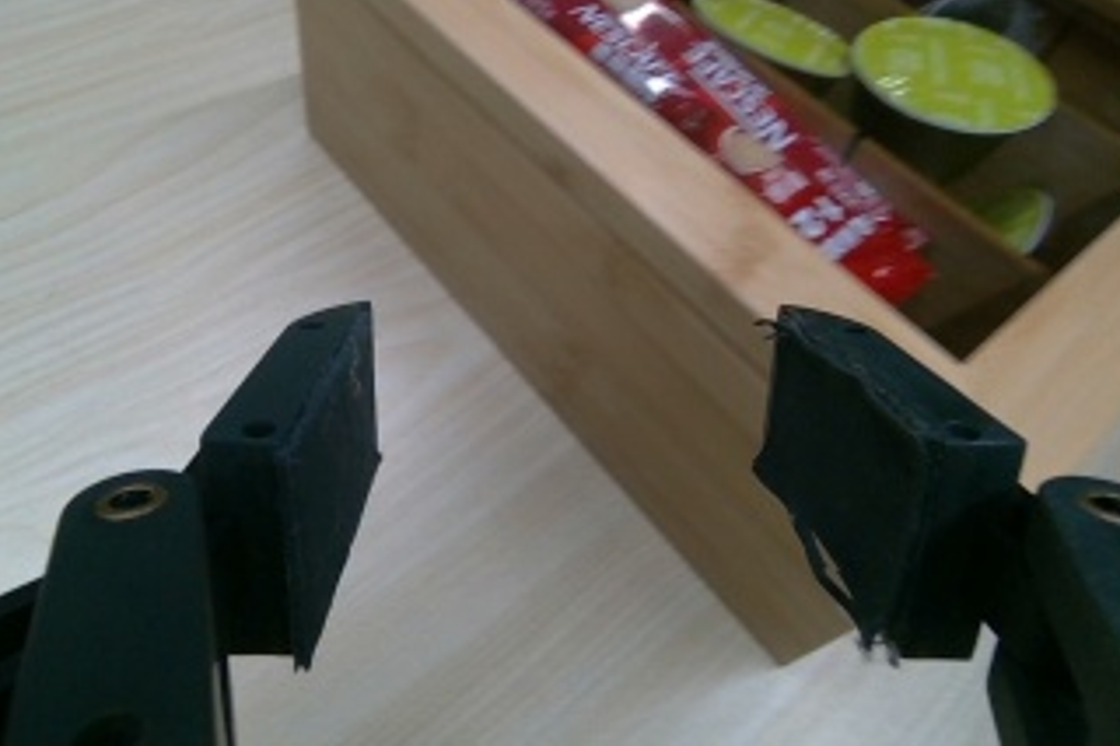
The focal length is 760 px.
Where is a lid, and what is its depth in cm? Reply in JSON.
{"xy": [946, 71], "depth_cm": 20.8}
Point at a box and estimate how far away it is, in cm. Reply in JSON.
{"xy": [610, 257], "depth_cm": 16.7}
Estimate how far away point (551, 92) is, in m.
0.171
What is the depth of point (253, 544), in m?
0.070
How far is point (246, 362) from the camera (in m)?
0.219
